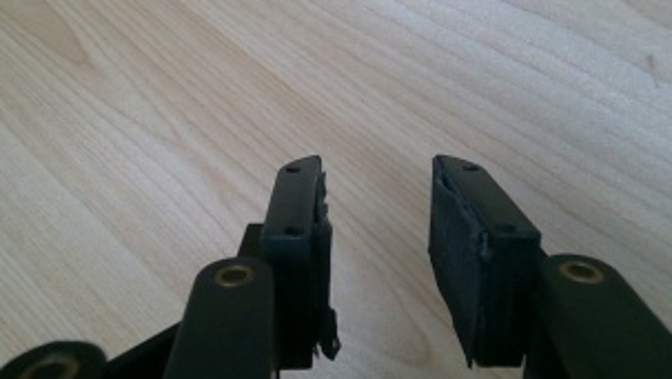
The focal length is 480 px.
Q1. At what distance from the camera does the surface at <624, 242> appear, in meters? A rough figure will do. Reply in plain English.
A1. The surface at <624, 242> appears at a camera distance of 0.13 m.

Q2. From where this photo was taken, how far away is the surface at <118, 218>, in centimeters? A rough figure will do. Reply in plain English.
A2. The surface at <118, 218> has a depth from the camera of 16 cm.

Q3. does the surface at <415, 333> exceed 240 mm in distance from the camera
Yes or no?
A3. no

